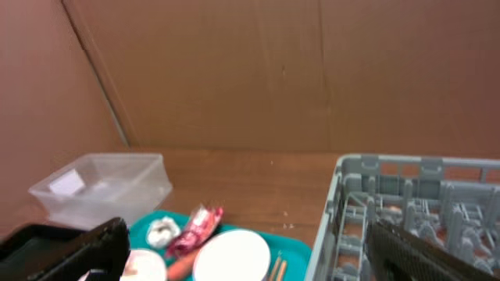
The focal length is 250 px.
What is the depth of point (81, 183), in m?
0.766
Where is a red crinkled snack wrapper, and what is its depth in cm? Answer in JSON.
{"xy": [205, 218], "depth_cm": 52.1}
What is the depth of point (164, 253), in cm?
49.7
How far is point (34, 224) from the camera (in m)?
0.620
